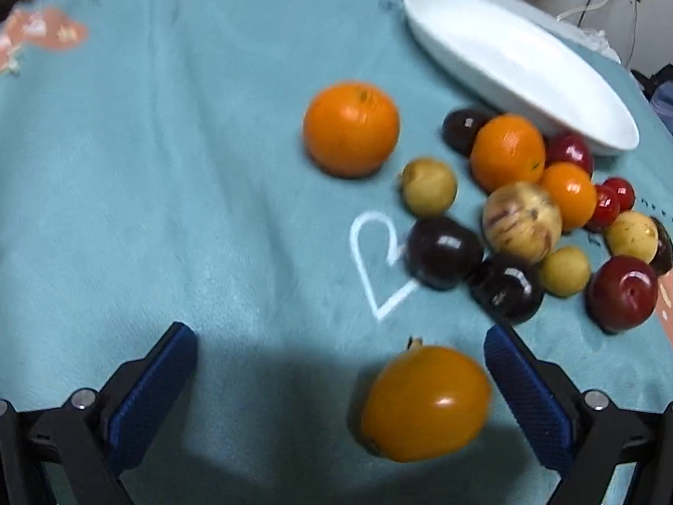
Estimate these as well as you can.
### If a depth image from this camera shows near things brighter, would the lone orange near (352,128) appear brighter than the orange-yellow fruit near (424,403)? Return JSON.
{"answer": "no"}

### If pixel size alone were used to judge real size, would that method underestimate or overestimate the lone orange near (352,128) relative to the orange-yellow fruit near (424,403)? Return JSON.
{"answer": "underestimate"}

